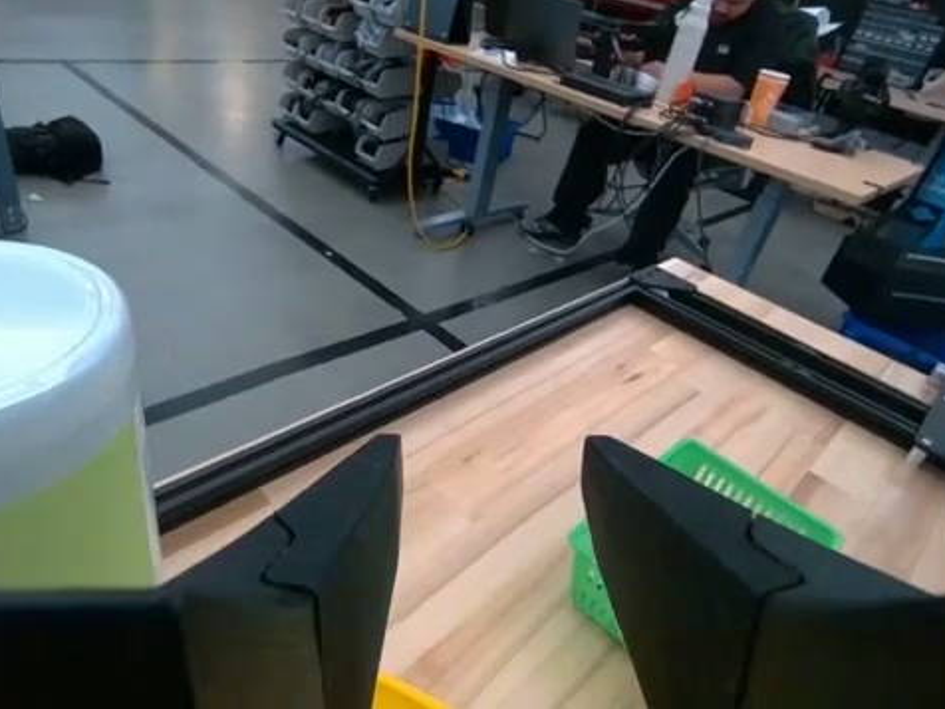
The green basket at (691, 457): still ahead of the fingertips after they advance 130 mm in the direction they face? Reply YES or NO.
Answer:
YES
Compute the lateral displacement of the green basket at (691, 457) from the center of the fingertips. Answer in millimeters.
Answer:
168 right
